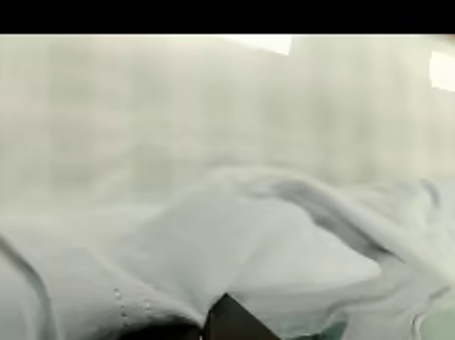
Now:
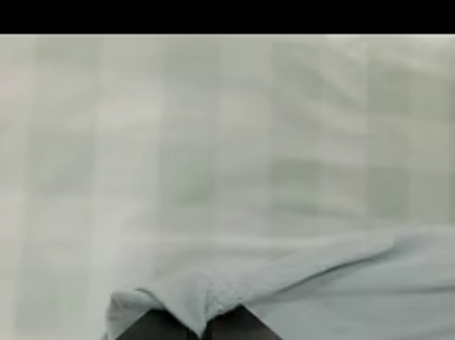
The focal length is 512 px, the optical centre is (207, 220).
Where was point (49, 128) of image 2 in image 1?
out of view
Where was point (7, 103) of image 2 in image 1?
out of view
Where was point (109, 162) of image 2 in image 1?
out of view
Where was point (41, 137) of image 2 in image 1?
out of view
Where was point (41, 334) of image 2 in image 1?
out of view
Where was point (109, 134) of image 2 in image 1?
out of view
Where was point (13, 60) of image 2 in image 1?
out of view
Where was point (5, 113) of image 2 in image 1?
out of view
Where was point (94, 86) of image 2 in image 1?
out of view
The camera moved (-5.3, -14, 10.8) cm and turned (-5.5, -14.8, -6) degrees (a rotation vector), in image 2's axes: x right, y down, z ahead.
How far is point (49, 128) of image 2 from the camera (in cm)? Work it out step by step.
Match in image 1: out of view, so can't triangulate
Depth by eye ~ 29.7 cm
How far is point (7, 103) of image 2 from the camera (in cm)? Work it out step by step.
Match in image 1: out of view, so can't triangulate
Depth by eye ~ 29.0 cm
